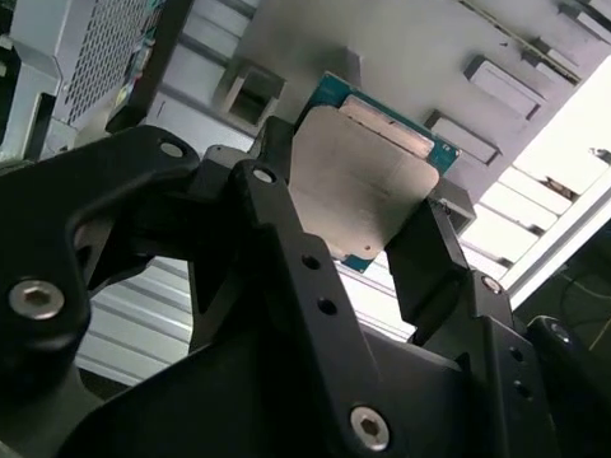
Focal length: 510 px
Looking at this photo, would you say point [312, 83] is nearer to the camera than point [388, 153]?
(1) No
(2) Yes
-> (1) No
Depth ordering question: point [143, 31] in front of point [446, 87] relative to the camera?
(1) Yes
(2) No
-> (1) Yes
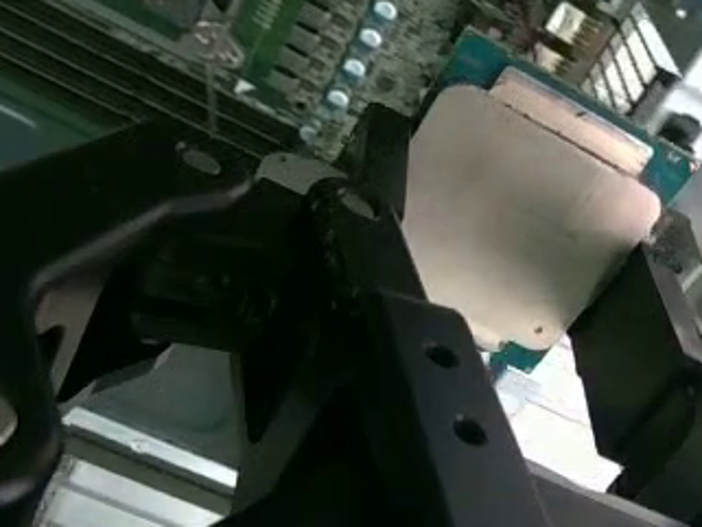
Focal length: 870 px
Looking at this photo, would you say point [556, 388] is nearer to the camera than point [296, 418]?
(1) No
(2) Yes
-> (1) No
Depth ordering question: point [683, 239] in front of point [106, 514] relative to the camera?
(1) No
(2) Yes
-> (2) Yes
